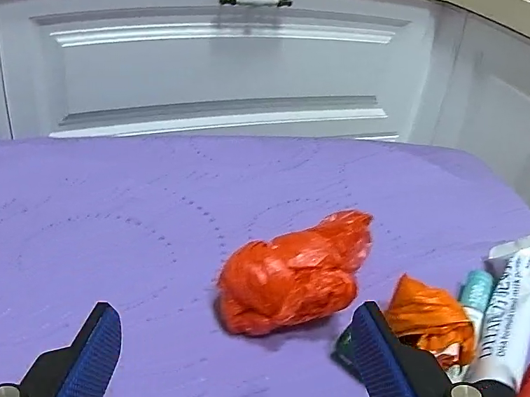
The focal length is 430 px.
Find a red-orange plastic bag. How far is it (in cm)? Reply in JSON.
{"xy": [292, 279], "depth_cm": 20.4}
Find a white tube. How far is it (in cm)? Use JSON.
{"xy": [517, 263], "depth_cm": 22.7}
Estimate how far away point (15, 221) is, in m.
0.271
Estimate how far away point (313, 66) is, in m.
0.736
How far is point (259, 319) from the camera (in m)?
0.207
